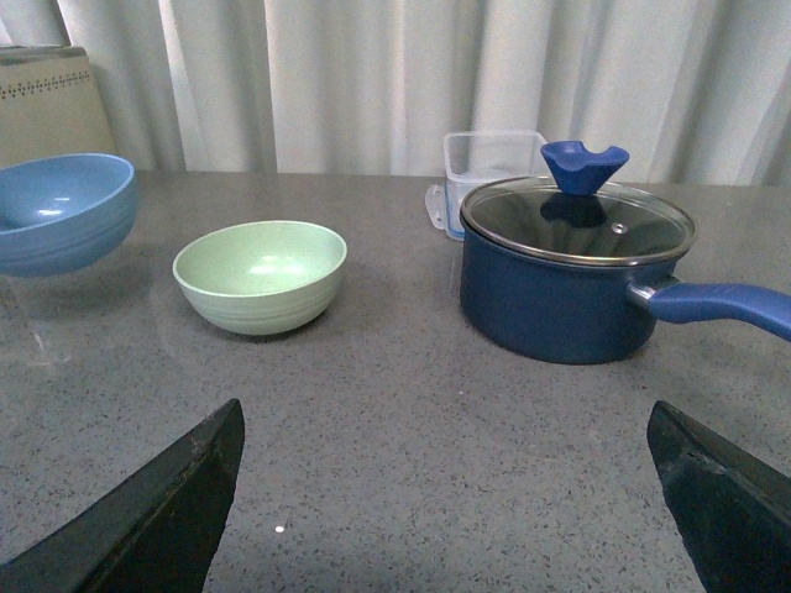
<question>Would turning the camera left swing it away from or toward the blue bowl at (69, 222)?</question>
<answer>Toward.</answer>
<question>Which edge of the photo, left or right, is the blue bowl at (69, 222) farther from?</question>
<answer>Right.</answer>
